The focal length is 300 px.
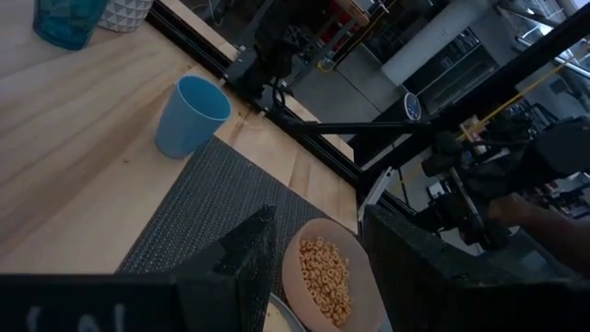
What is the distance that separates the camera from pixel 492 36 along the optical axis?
4.457 m

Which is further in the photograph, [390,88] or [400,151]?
[390,88]

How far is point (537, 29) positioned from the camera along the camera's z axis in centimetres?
430.3

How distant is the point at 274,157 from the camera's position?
60.8 centimetres

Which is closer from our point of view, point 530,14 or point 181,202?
point 181,202

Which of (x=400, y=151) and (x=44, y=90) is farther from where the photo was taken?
(x=400, y=151)

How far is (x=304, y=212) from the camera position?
56.7 centimetres

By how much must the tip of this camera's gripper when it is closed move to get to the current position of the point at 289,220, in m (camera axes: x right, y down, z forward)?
(-0.023, 0.072, 0.413)

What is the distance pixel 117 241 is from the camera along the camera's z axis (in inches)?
12.27

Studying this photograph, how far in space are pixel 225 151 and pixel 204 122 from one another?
143mm

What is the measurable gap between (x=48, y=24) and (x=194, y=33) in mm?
302

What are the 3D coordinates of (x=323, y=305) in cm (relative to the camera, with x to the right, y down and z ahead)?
(3.7, 19.6, 42.6)

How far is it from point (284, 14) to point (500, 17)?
5.240 meters

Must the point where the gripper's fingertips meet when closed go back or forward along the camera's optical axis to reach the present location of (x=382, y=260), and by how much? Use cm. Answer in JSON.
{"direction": "back", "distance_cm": 2.0}

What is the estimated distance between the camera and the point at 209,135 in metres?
0.408

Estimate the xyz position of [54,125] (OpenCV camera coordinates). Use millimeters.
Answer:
(-278, -49, 338)

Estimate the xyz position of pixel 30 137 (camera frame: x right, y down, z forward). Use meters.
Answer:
(-0.283, -0.033, 0.313)

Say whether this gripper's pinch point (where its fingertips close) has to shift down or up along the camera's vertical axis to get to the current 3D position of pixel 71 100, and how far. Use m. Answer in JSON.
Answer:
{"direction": "up", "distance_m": 0.105}

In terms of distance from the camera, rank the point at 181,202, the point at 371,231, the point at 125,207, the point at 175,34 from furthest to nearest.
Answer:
the point at 175,34 > the point at 181,202 > the point at 125,207 > the point at 371,231

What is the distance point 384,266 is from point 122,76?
1.647 feet

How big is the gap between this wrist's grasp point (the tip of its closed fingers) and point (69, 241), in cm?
29.1

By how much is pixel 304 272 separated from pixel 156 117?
0.322m

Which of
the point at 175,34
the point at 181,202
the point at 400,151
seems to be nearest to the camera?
the point at 181,202

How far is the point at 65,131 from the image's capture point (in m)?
0.343

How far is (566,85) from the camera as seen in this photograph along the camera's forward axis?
3751 mm

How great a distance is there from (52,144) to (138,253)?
154mm

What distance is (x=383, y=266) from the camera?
89mm
